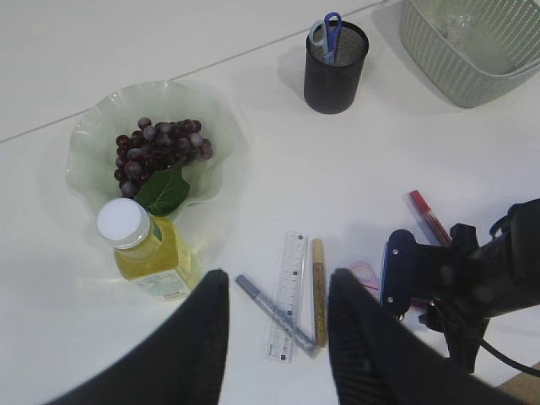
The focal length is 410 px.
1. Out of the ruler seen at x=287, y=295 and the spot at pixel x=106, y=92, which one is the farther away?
the spot at pixel x=106, y=92
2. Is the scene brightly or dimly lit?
The scene is brightly lit.
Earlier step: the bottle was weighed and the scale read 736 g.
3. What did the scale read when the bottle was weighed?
736 g
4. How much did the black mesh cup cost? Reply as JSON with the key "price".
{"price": "can't tell from the photo"}
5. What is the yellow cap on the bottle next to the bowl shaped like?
The bottle's cap is white rather than yellow, and it looks round.
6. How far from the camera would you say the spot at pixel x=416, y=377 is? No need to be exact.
around 7 cm
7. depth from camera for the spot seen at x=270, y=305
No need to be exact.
around 50 cm
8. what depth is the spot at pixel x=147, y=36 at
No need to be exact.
around 70 cm
